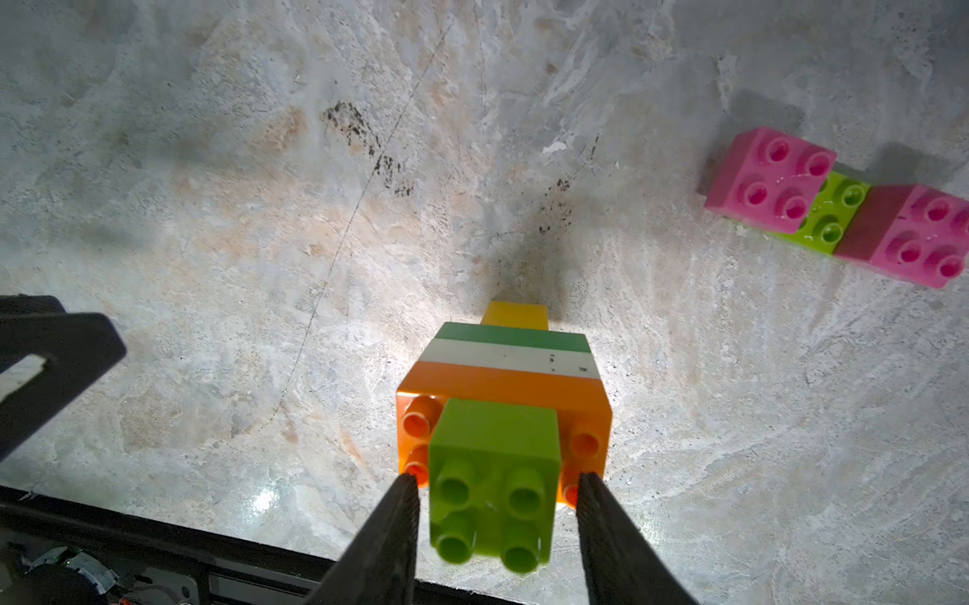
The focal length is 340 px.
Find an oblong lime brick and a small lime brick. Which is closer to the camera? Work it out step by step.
Oblong lime brick: pixel (834, 209), depth ≈ 15.7 cm
Small lime brick: pixel (492, 466), depth ≈ 8.0 cm
Compare the depths: 8.0 < 15.7
Answer: small lime brick
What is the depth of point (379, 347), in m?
0.20
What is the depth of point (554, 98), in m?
0.16
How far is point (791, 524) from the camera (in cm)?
20.9
